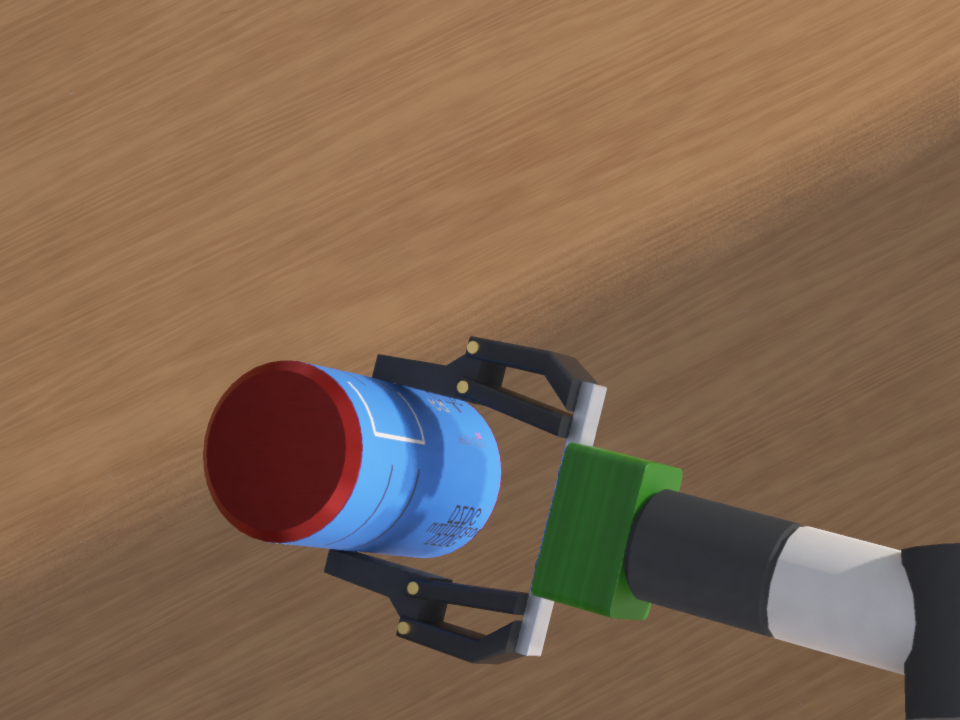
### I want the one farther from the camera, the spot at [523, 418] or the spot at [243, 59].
spot at [243, 59]

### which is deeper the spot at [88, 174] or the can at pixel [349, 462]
spot at [88, 174]

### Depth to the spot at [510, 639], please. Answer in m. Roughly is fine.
1.0

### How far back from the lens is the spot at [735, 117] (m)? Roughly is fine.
2.1

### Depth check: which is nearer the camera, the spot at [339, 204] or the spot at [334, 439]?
spot at [334, 439]

